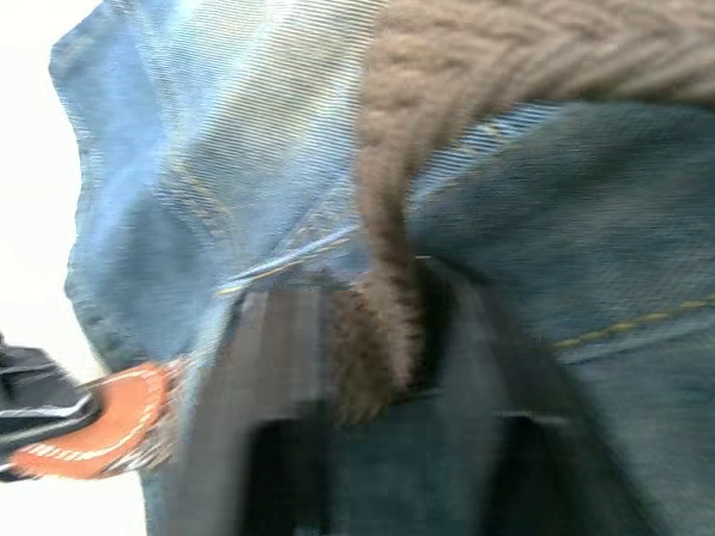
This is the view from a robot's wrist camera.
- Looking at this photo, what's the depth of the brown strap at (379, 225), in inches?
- 2.9in
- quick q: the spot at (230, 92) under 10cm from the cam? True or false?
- false
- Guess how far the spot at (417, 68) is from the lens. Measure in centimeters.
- 6.7cm
